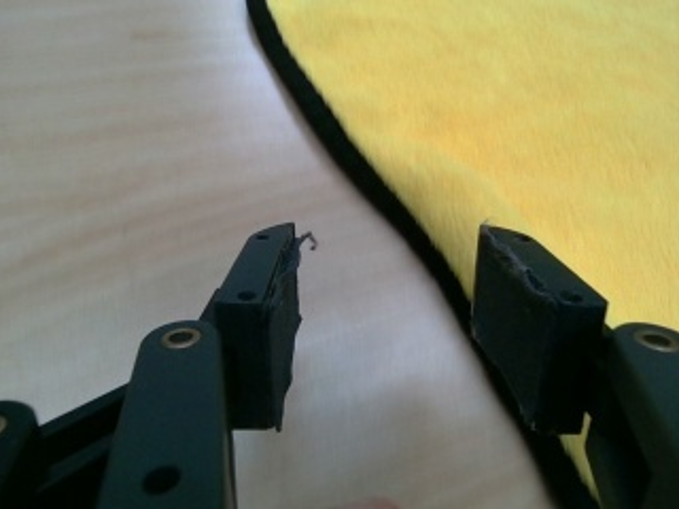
Q: Which is at less depth: the spot at pixel (x=119, y=77) or the black hem at (x=389, y=217)?
A. the black hem at (x=389, y=217)
B. the spot at pixel (x=119, y=77)
A: A
Q: The spot at pixel (x=624, y=342) and the spot at pixel (x=323, y=440): how much farther off is the second one?
A. 25 mm
B. 50 mm
A: B
Q: how far between the black hem at (x=389, y=217) and the spot at pixel (x=323, y=440)
A. 77 mm
B. 40 mm
A: A
Q: need distance the spot at pixel (x=24, y=227) to the spot at pixel (x=119, y=77)
A. 78 mm
B. 267 mm
C. 42 mm
D. 144 mm
A: A
Q: From where this photo was taken, how far away is the spot at pixel (x=122, y=244)?
A. 283 mm
B. 146 mm
A: B
